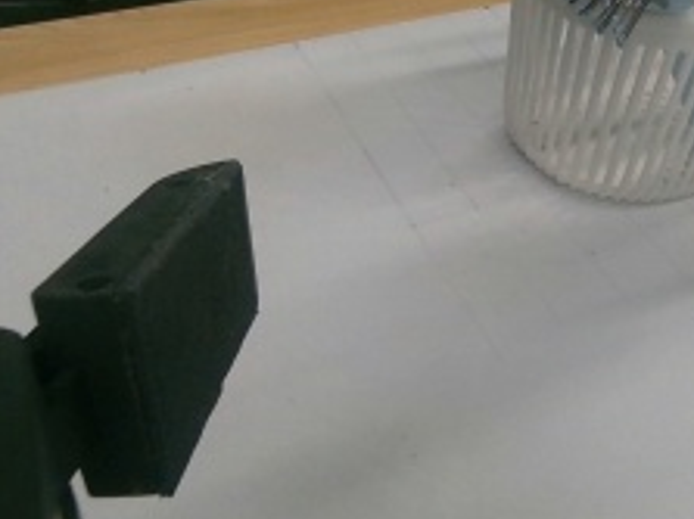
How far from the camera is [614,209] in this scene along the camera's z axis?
0.929ft

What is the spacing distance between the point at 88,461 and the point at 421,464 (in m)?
0.144

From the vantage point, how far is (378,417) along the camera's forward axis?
8.79 inches

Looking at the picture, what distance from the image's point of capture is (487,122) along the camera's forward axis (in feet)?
1.067

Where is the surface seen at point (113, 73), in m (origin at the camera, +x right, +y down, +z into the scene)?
(-0.125, -0.102, 0.390)

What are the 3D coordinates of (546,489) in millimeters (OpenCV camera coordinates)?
(62, 72, 204)

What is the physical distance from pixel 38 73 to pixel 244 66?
0.116m

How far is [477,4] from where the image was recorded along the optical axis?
0.434m

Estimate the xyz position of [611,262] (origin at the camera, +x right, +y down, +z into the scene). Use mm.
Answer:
(108, 1, 264)

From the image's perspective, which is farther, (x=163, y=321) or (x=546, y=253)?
(x=546, y=253)

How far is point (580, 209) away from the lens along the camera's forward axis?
0.284 meters

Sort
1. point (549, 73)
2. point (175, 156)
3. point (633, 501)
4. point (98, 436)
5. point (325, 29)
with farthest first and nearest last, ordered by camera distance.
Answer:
point (325, 29) → point (175, 156) → point (549, 73) → point (633, 501) → point (98, 436)

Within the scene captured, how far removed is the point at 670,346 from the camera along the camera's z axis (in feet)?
0.773

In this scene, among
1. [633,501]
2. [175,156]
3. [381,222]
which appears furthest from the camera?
[175,156]

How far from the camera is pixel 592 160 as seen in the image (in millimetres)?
271

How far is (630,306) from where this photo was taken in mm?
249

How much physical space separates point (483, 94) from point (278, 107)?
0.339 feet

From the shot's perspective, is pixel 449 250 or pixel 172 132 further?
pixel 172 132

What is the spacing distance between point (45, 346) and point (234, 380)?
158 millimetres

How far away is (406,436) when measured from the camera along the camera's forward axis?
0.716 ft

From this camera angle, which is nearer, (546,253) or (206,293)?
(206,293)

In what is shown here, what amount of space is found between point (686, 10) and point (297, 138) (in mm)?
177
